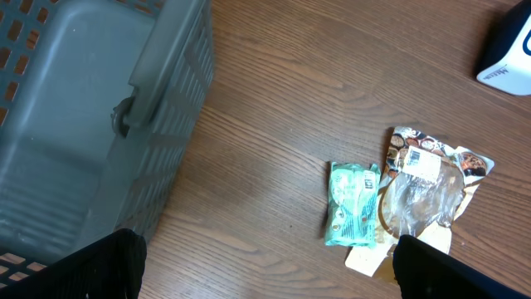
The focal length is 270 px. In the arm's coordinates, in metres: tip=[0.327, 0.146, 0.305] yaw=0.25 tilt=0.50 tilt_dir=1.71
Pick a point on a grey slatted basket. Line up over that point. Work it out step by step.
Grey slatted basket: pixel (83, 124)
Where the gripper would land: (253, 180)
Gap right in the image ≈ -0.247 m
Gap up in the image ≈ 0.080 m
Image right, in the arm's axes = (cos(yaw), sin(yaw)) = (cos(0.25), sin(0.25)) = (0.969, 0.247)
Image up, in the arm's axes = (-sin(yaw), cos(yaw)) = (-0.247, 0.969)
Move = gap right × image right + gap up × image up = -0.247 × (0.969, 0.247) + 0.080 × (-0.247, 0.969) = (-0.259, 0.017) m
Goal = tip + move = (0.327, 0.146) + (-0.259, 0.017) = (0.068, 0.163) m
Distance to move = √((-0.259)² + 0.017²) = 0.260 m
Lined up to begin with (within 0.02 m)? 0.260 ≥ 0.02, so no
